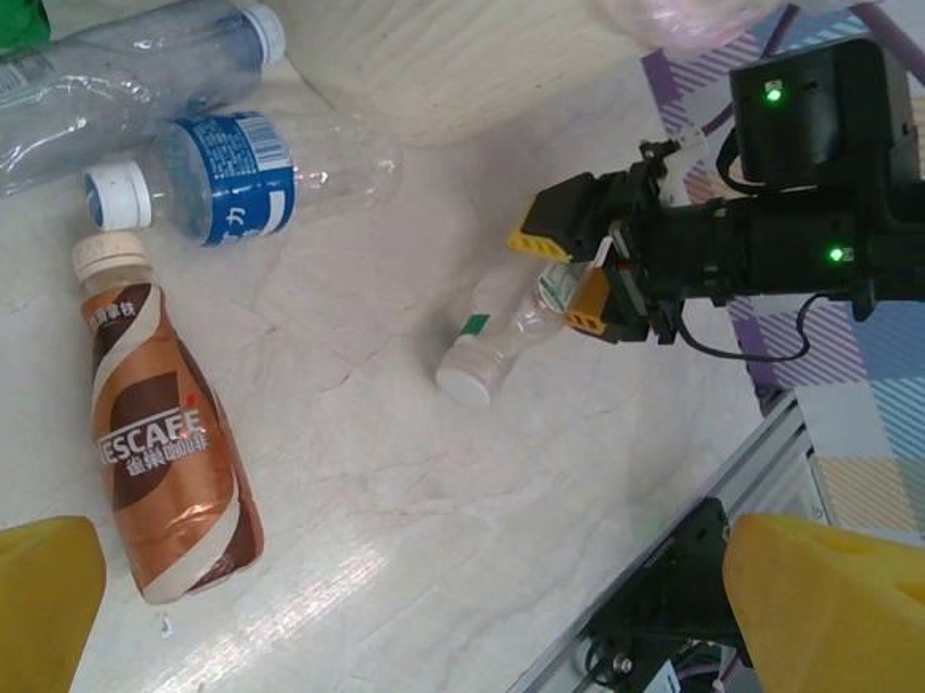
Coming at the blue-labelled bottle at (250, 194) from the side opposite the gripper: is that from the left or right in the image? left
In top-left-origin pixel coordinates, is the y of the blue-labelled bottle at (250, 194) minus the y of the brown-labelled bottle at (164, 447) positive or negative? negative
